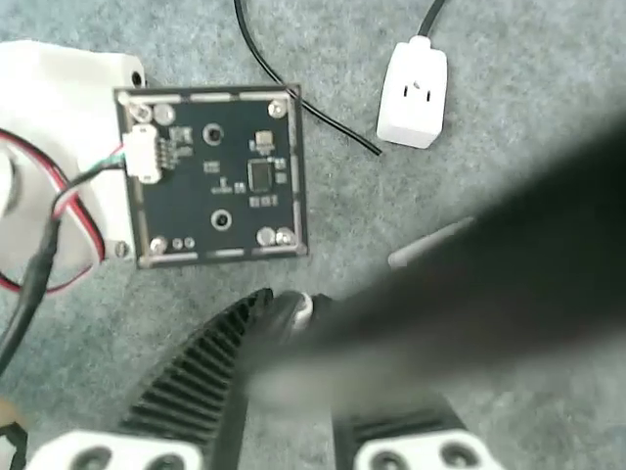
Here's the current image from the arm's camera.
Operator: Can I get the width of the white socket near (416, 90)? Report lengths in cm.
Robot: 3.2 cm
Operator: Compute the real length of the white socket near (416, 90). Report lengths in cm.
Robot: 6.2 cm
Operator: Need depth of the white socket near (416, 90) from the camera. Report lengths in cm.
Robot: 22.8 cm
